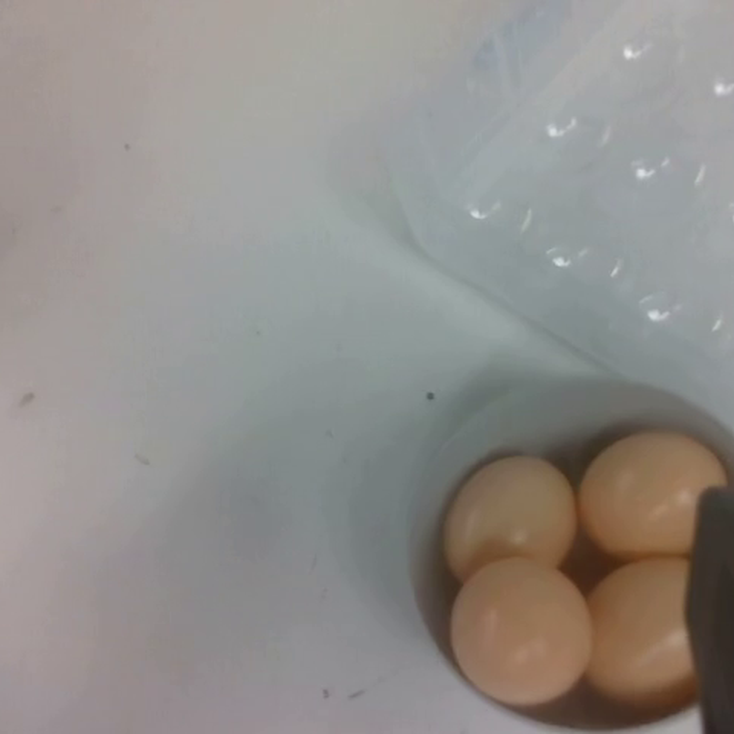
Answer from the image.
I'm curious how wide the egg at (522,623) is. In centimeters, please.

4.1

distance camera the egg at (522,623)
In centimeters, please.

26.7

